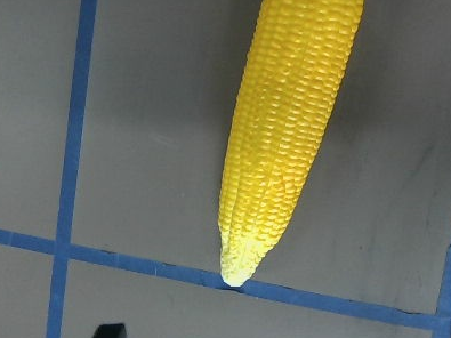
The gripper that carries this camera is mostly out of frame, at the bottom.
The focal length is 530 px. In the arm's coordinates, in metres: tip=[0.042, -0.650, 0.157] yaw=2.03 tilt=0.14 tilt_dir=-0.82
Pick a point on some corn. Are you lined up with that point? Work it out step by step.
Corn: at (312, 6)
Where the gripper would land: (298, 203)
Offset right in the image ≈ 0.006 m
Offset up in the image ≈ 0.110 m
Image right, in the arm's axes = (cos(yaw), sin(yaw)) = (cos(2.03), sin(2.03)) = (-0.443, 0.896)
Image up, in the arm's axes = (-sin(yaw), cos(yaw)) = (-0.896, -0.443)
Move = offset right × image right + offset up × image up = 0.006 × (-0.443, 0.896) + 0.110 × (-0.896, -0.443) = (-0.101, -0.043) m
Goal = tip + move = (0.042, -0.650) + (-0.101, -0.043) = (-0.059, -0.693) m
Length of the move = √((-0.101)² + (-0.043)²) = 0.110 m
Lined up (within 0.02 m)? 0.110 ≥ 0.02, so no
